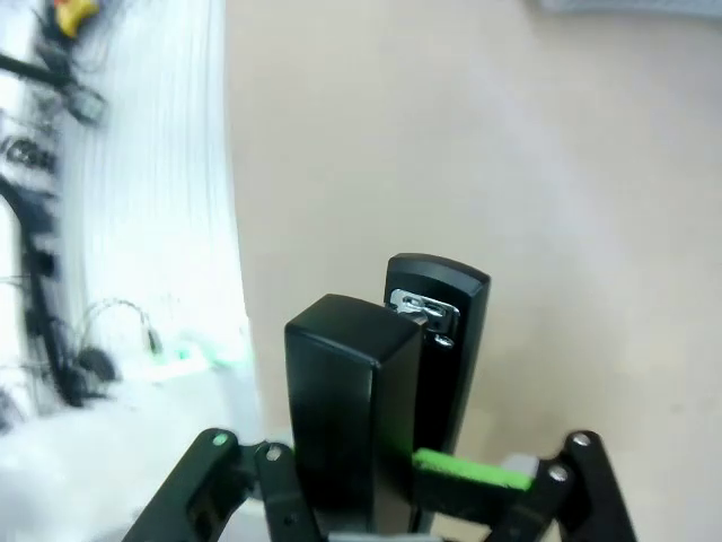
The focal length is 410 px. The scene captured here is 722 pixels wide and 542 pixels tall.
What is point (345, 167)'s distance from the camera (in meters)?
0.240

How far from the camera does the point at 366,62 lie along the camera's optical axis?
0.747 feet

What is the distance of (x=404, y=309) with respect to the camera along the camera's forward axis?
0.388 ft

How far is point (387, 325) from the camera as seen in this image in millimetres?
92

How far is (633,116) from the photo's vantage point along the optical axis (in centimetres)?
16.1

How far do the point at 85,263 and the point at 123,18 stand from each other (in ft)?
3.573

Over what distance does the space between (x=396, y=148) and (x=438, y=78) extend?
47mm

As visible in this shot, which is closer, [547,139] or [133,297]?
[547,139]

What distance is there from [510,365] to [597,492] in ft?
0.423

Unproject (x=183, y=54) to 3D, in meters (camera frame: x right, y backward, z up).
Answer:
(-0.589, -1.185, 0.789)

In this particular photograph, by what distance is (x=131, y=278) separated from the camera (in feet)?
4.061

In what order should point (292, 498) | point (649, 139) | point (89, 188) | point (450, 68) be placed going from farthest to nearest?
point (89, 188)
point (450, 68)
point (649, 139)
point (292, 498)

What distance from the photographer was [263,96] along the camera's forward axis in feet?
0.874

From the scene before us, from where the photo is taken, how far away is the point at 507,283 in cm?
20.1

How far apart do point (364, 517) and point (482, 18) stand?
0.795 ft

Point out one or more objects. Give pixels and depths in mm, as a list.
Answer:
- black stapler [439, 328]: 113 mm

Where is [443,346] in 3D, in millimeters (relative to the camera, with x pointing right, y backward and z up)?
(25, -113, -17)

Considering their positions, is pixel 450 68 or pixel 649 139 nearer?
pixel 649 139
